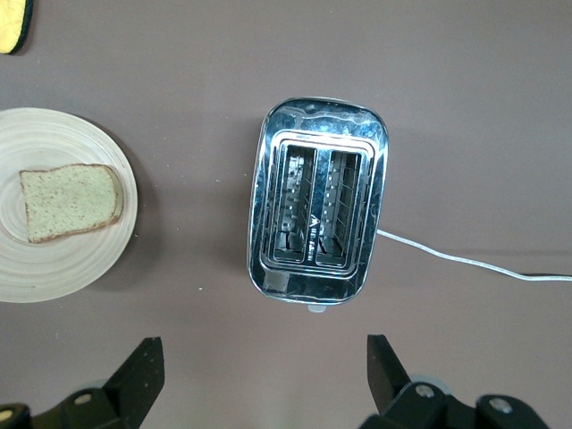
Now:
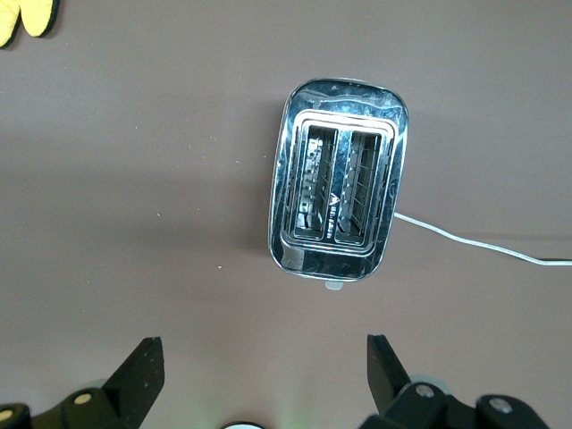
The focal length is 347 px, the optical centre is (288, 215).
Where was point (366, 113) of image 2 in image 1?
[345, 132]
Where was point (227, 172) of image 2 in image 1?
[207, 191]
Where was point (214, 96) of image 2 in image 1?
[193, 113]
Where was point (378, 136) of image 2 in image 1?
[358, 155]
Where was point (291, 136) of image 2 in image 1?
[269, 156]
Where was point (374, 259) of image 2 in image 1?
[357, 281]
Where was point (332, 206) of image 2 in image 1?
[313, 227]
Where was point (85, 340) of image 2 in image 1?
[58, 368]
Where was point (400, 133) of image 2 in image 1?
[380, 152]
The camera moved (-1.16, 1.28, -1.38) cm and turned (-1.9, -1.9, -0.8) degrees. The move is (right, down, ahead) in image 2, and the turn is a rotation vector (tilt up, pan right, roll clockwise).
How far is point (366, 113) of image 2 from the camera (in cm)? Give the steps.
Match in image 1: (345, 132)
Lens distortion: small
Without the rotation = (345, 132) rotated by (1.9, 1.9, 0.8) degrees = (359, 120)
Parallax in x = 359 - 366 = -7 px, too small to triangulate
Depth ~ 40.0 cm
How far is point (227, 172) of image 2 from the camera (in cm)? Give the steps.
Match in image 1: (207, 191)
Lens distortion: small
Without the rotation = (207, 191) rotated by (1.9, 1.9, 0.8) degrees = (219, 179)
Parallax in x = 219 - 227 = -8 px, too small to triangulate
Depth ~ 59.7 cm
